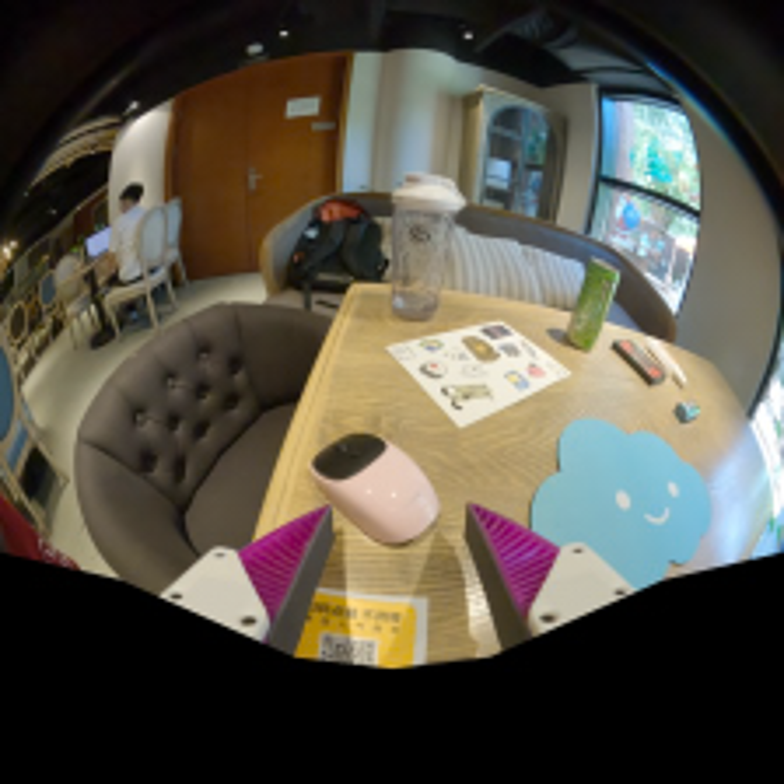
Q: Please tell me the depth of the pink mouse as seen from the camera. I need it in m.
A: 0.204 meters.
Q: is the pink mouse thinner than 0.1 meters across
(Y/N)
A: Y.
